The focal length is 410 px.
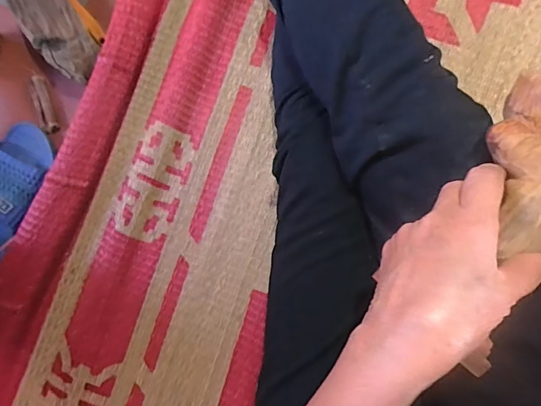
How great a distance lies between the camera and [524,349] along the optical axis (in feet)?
1.01

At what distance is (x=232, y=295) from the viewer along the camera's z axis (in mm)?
484

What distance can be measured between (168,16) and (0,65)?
232 millimetres

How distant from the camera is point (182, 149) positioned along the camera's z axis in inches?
19.84

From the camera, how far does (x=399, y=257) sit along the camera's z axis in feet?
0.84

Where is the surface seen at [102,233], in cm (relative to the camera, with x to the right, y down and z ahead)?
(-20.8, 3.8, 49.6)

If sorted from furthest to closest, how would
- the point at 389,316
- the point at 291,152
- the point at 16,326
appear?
the point at 16,326 > the point at 291,152 > the point at 389,316

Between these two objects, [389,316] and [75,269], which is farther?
[75,269]

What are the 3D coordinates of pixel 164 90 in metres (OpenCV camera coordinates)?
(-0.134, -0.141, 0.506)

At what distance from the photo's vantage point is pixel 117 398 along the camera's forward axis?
1.565 feet

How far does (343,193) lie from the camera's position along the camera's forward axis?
0.37 meters

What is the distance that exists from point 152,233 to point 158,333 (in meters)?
0.12

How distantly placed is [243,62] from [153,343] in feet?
1.20

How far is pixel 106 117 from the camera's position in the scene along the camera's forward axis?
0.47 meters

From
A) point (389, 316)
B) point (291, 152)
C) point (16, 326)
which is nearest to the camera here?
point (389, 316)

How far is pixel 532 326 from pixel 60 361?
48.9 cm

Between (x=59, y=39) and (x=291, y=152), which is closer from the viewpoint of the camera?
(x=291, y=152)

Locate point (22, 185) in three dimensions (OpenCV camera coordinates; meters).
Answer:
(-0.295, -0.021, 0.472)

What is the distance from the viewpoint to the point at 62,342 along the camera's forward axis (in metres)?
0.48

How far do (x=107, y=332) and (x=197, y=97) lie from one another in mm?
307

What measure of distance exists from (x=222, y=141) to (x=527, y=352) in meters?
0.37

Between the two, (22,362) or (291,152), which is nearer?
(291,152)

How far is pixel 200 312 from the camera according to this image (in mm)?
484
